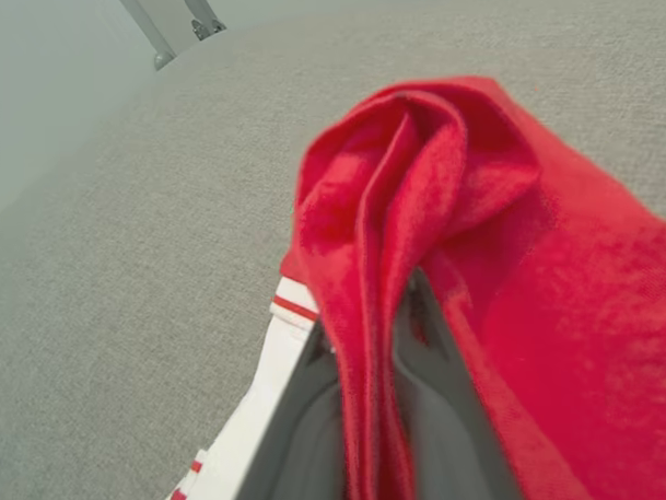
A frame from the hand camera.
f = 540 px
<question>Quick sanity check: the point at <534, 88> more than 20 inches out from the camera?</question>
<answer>Nope</answer>
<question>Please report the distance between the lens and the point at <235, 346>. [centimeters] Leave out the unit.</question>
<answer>24.3</answer>
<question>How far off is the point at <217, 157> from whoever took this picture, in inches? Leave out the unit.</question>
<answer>14.4</answer>
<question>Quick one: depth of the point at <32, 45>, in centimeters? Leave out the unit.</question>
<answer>77.0</answer>
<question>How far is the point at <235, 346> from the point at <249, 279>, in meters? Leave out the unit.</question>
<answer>0.038</answer>
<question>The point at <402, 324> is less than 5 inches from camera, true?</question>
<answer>Yep</answer>
